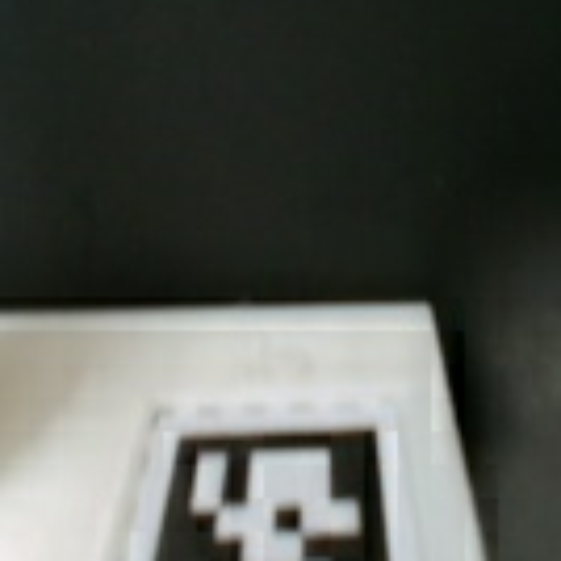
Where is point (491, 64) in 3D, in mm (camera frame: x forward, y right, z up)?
(76, 25, 14)

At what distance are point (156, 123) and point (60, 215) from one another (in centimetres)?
1.5

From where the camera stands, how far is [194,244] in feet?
0.279

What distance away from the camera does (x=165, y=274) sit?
0.086 meters

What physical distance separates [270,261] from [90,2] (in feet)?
0.089

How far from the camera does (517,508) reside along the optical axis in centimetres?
9.0

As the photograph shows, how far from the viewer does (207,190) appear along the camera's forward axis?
0.083 m

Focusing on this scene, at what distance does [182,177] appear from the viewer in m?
0.083

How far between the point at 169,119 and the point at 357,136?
0.075ft

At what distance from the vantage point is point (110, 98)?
0.266 feet

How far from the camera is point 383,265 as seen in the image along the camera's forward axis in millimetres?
83

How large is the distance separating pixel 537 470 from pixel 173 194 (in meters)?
0.053

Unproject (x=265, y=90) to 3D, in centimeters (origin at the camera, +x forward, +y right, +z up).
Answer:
(7.9, -0.2, 1.3)

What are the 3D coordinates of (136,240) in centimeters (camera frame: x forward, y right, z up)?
(8.6, -1.8, 0.3)

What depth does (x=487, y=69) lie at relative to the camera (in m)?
0.076

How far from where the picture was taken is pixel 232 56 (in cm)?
7.9
